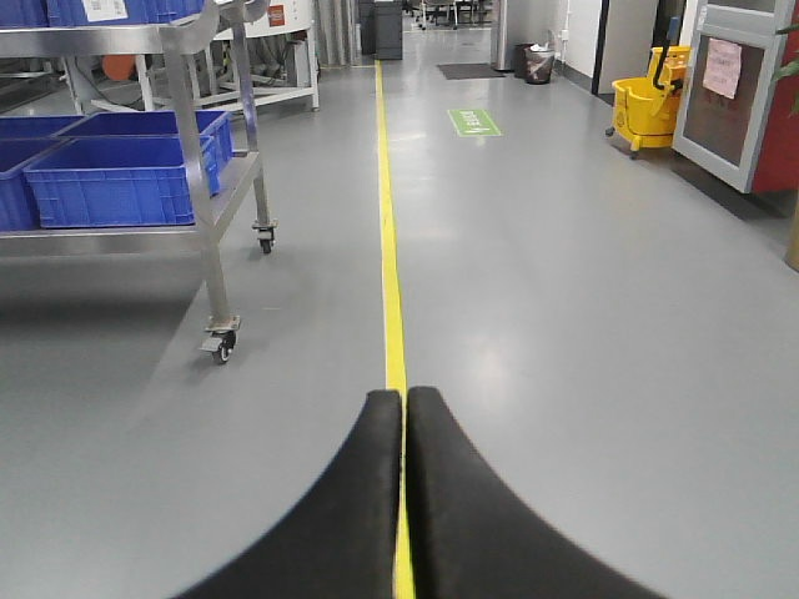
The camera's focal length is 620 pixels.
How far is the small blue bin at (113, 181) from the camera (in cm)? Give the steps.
Real size ≈ 40.2 cm
Opposite edges: (30, 184), (186, 179)
Size in the image = sqrt((186 - 30)^2 + (184 - 179)^2) = 156 px
Distance from the camera = focal length * real size / size in the image = 620 * 40.2 / 156 = 159.8 cm
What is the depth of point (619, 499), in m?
1.25
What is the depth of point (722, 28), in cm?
264.5
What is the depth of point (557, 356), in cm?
175.4
